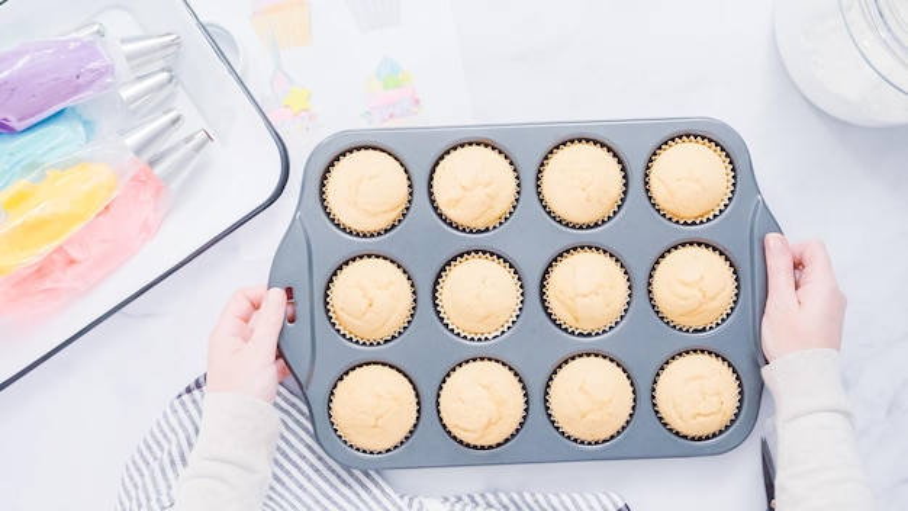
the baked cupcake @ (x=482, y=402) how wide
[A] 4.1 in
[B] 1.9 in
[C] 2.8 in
C

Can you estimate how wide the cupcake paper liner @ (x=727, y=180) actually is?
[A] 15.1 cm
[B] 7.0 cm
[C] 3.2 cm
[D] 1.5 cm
B

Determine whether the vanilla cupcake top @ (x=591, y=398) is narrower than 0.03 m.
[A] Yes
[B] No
B

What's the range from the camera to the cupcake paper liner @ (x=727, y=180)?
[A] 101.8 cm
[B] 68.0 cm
A

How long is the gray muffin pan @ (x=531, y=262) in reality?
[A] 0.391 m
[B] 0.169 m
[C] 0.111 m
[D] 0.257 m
A

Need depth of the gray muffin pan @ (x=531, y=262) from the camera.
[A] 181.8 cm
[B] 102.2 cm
B

